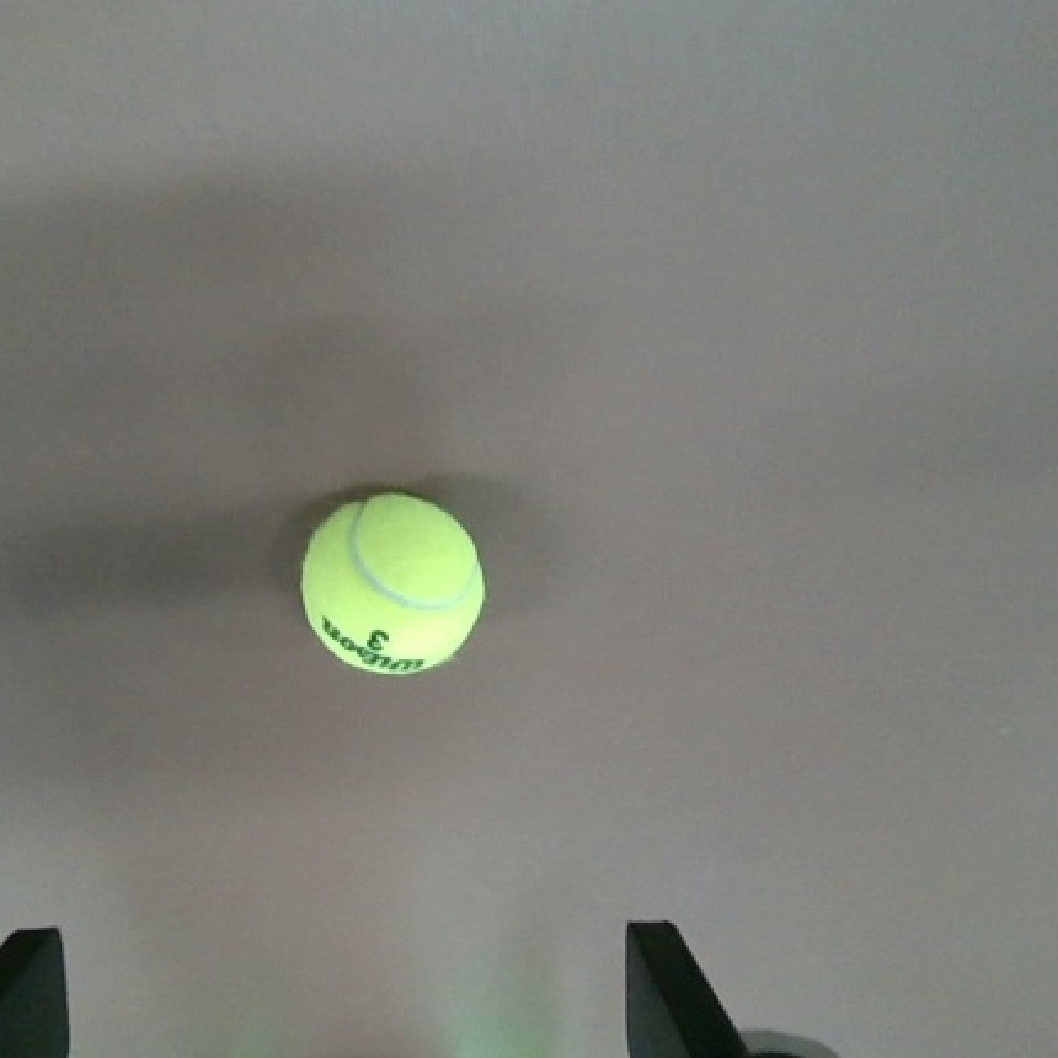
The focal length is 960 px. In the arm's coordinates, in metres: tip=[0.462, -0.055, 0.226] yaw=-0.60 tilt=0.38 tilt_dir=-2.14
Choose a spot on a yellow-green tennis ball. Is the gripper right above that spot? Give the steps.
Yellow-green tennis ball: at (389, 579)
Going straight down, the gripper lands at: (363, 515)
Gap right in the image: about 0.009 m
Gap up in the image: about -0.016 m
Image right, in the arm's axes = (cos(yaw), sin(yaw)) = (cos(-0.60), sin(-0.60)) = (0.825, -0.565)
Image up, in the arm's axes = (-sin(yaw), cos(yaw)) = (0.565, 0.825)
Move = gap right * image right + gap up * image up = 0.009 * (0.825, -0.565) + (-0.016) * (0.565, 0.825) = (-0.002, -0.018) m
Target = tip + move = (0.462, -0.055) + (-0.002, -0.018) = (0.460, -0.073) m
Distance to move = sqrt((-0.002)^2 + (-0.018)^2) = 0.018 m
Lined up (within 0.02 m)? 0.018 < 0.02, so yes
